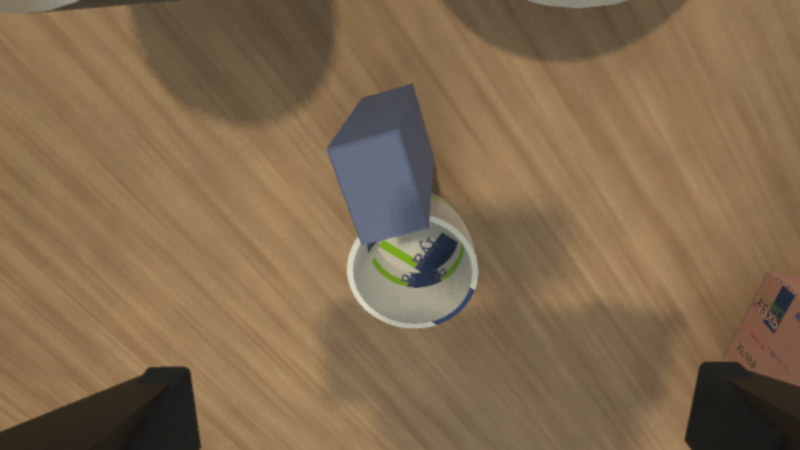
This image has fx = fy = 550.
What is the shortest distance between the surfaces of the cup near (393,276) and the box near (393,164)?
around 0.006 m
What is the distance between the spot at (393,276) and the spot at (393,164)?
around 0.096 m
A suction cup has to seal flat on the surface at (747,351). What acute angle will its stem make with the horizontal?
around 0 deg
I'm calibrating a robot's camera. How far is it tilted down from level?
around 66 deg
